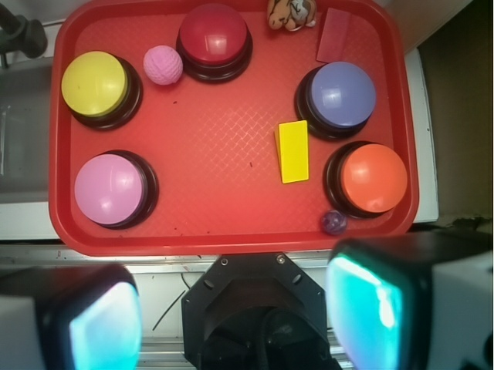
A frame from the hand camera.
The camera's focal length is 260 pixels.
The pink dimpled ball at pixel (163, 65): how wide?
About 4.1 cm.
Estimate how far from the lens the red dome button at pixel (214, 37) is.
Maybe 25.8 cm.
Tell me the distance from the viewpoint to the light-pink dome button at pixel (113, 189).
It's about 24.3 cm away.
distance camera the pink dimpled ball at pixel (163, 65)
The camera is 25.9 cm from the pink dimpled ball at pixel (163, 65).
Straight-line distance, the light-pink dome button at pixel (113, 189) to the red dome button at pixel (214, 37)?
Somewhere around 18.5 cm.
